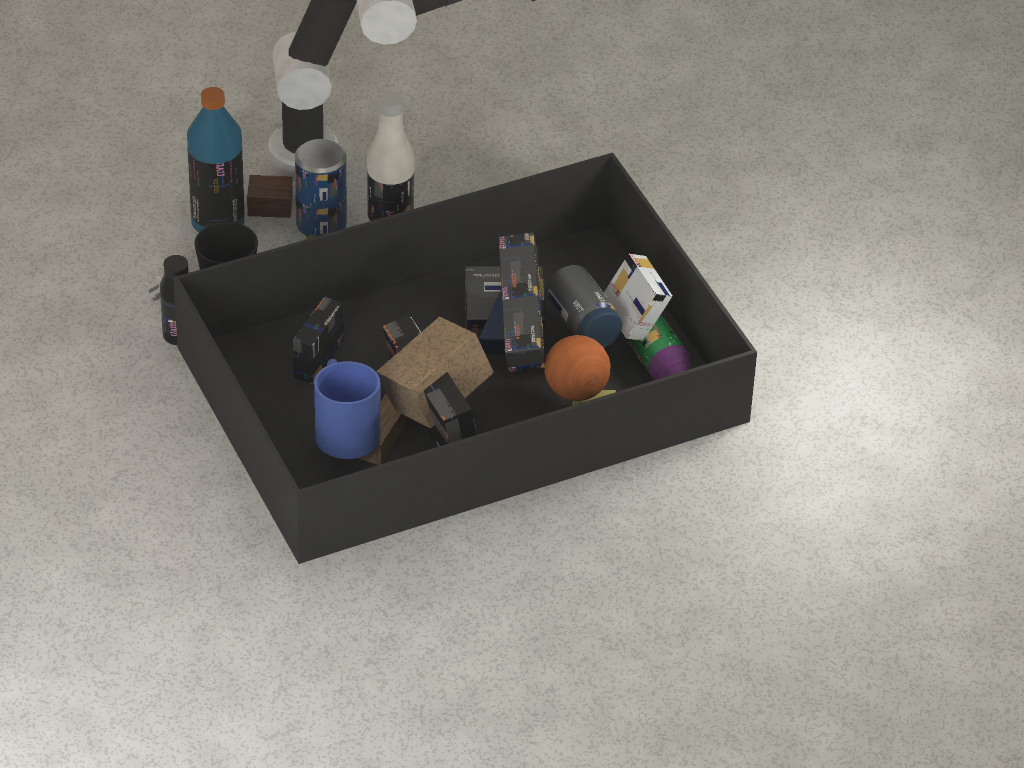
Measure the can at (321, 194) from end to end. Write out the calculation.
Actual size ~ 12.5 cm
Endpoints: (321, 139), (321, 234)
Size in pixels = 234 - 139 = 95 px
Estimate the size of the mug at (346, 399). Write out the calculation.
Actual size ~ 11.6 cm
Endpoints: (346, 362), (348, 458)
Size in pixels = sqrt((348 - 346)**2 + (458 - 362)**2) = 96 px
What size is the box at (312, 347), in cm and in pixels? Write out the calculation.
Actual size ~ 10.6 cm
Endpoints: (294, 374), (342, 305)
Size in pixels = sqrt((342 - 294)**2 + (374 - 305)**2) = 84 px
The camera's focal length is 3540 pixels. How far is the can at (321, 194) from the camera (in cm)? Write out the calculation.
Depth = focal length * actual size / size in pixels = 3540 * 12.5 / 95 = 465.8 cm
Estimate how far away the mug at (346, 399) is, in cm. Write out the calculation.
Depth = focal length * actual size / size in pixels = 3540 * 11.6 / 96 = 427.8 cm
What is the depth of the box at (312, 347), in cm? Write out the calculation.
Depth = focal length * actual size / size in pixels = 3540 * 10.6 / 84 = 446.7 cm
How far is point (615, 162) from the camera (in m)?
4.516
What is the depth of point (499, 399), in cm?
436.9
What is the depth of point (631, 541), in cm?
420.8
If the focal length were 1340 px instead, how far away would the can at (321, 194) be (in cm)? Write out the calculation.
Depth = focal length * actual size / size in pixels = 1340 * 12.5 / 95 = 176.3 cm
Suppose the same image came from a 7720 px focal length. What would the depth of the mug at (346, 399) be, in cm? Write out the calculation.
Depth = focal length * actual size / size in pixels = 7720 * 11.6 / 96 = 932.8 cm
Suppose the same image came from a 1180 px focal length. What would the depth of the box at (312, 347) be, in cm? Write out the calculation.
Depth = focal length * actual size / size in pixels = 1180 * 10.6 / 84 = 148.9 cm
